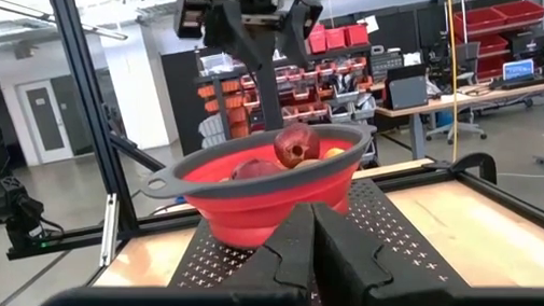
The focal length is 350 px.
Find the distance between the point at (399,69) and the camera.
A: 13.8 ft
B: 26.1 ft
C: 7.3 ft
C
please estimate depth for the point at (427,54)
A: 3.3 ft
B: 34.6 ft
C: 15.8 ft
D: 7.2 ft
C
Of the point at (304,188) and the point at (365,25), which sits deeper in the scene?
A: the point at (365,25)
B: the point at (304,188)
A
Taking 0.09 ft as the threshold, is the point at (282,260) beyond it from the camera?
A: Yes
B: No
A
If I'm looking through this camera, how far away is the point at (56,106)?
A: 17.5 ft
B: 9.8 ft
A
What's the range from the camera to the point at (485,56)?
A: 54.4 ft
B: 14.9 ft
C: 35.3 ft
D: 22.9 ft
B
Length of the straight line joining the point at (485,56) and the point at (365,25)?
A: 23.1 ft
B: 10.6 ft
B
